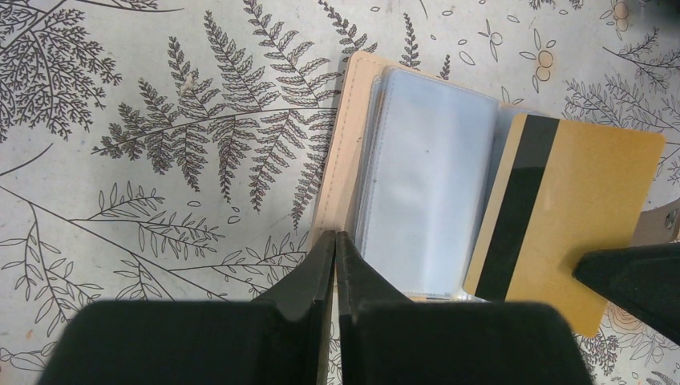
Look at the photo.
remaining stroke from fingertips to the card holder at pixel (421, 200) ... 1.3 cm
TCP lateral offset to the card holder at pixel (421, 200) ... right 3.7 cm
